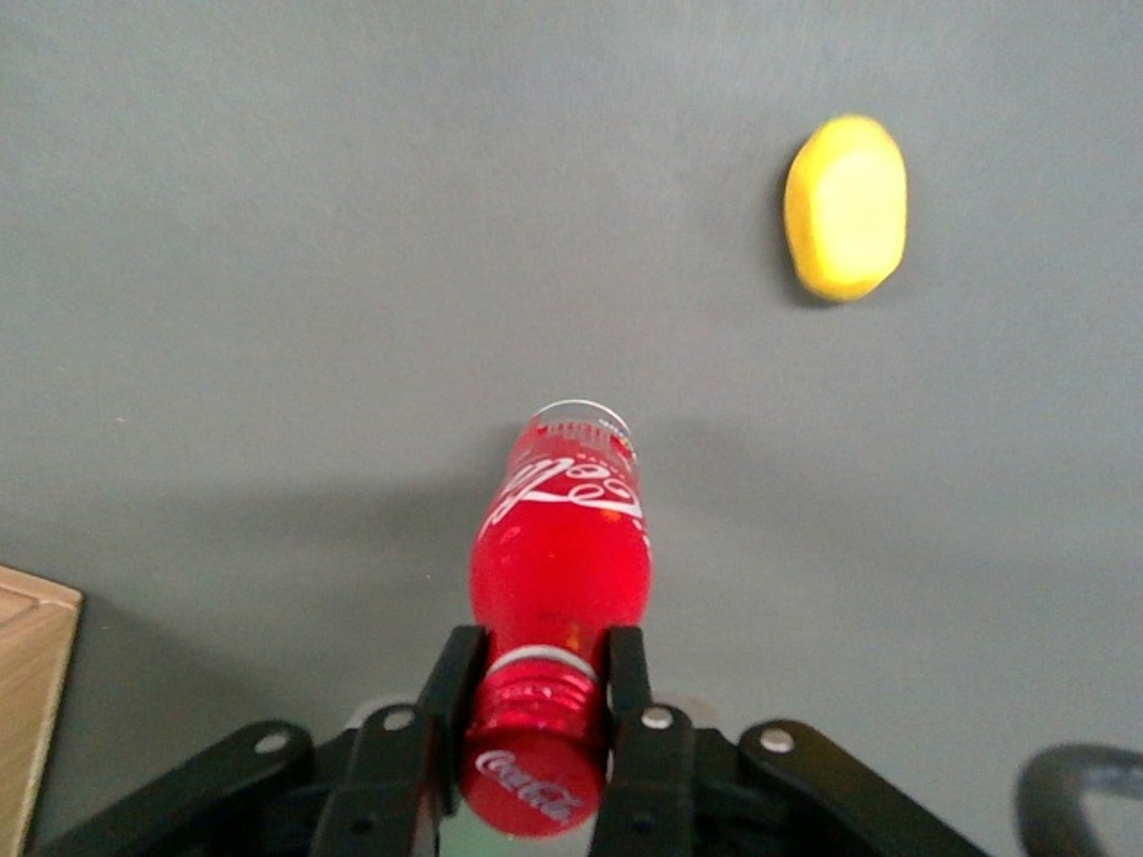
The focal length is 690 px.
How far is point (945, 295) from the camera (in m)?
0.363
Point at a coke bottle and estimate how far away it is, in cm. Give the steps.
Position in the image: (558, 545)
Edge pixels: (475, 616), (638, 622)
Size in the image = sqrt((638 - 475)^2 + (622 - 616)^2) = 163 px
Physical size: about 3.8 cm
Depth = focal length * physical size / size in the image = 690 * 3.8 / 163 = 16.1 cm
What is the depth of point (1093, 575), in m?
0.402
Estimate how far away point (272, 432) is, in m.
0.376
